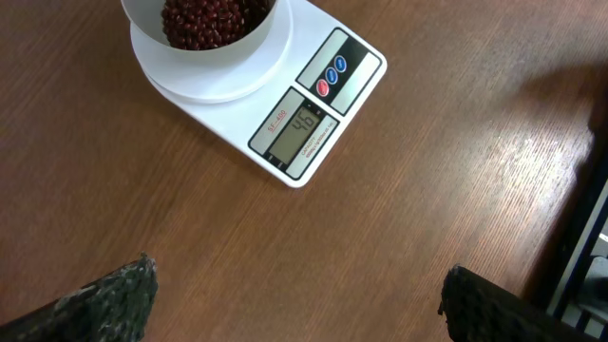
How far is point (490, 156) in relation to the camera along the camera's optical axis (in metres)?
0.297

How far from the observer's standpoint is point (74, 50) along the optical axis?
0.309m

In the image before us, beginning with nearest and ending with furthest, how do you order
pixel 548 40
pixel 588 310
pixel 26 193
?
pixel 588 310
pixel 26 193
pixel 548 40

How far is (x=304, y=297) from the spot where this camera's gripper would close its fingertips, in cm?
19.6

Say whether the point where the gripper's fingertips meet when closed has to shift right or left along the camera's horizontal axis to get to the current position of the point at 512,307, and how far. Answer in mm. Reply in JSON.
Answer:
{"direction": "right", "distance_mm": 48}

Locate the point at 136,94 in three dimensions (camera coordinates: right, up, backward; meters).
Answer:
(-0.166, 0.076, -0.302)

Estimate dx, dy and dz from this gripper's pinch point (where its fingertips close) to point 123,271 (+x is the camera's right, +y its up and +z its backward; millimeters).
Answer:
(-47, 7, 13)

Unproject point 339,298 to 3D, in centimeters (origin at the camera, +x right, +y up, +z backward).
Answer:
(3.1, -11.3, -27.5)

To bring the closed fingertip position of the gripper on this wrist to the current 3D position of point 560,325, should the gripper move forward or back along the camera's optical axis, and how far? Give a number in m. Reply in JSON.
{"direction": "back", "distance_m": 0.034}

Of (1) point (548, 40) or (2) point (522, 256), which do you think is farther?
(1) point (548, 40)

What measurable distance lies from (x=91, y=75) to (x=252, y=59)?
172mm

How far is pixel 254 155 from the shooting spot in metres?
0.272

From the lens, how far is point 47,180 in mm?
288

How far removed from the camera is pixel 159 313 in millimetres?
270

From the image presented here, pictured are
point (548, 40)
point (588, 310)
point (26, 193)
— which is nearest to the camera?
point (588, 310)

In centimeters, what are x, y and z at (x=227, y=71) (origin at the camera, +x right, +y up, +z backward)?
(-6.6, 8.6, -26.4)

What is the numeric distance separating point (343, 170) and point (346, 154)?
16 millimetres

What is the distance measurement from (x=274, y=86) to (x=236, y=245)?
14.8cm

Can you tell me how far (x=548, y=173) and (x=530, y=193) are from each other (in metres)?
0.028

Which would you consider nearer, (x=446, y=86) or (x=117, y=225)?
(x=117, y=225)

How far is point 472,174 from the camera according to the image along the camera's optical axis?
29.4cm

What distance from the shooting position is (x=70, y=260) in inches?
10.90

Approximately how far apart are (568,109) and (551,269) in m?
0.158

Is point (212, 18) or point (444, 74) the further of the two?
point (444, 74)

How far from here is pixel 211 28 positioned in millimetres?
258

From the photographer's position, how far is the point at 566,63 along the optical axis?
31.2 cm

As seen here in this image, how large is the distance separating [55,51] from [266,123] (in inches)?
9.22
